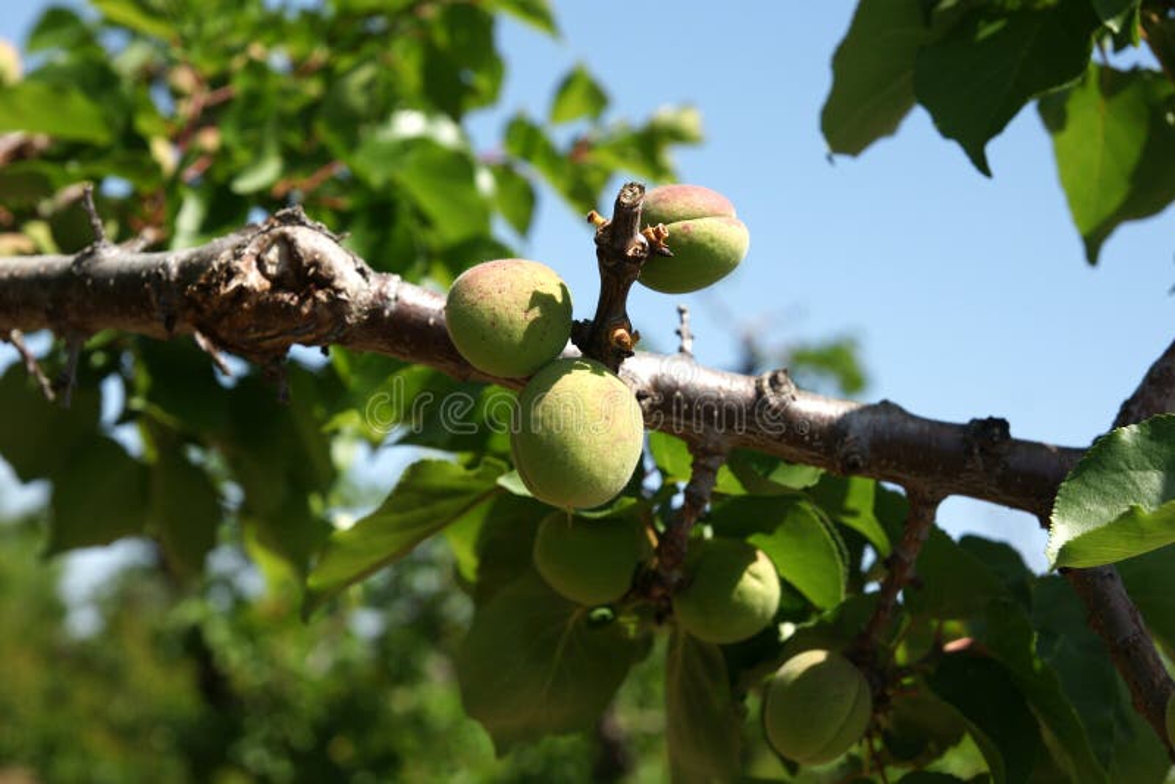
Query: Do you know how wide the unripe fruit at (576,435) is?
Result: 34 mm
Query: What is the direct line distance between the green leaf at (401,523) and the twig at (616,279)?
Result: 124 mm
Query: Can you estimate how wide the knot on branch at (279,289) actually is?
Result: 32 mm
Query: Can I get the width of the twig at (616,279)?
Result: 9 mm
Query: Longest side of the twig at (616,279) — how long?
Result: 45 mm
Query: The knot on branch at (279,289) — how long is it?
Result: 48 mm
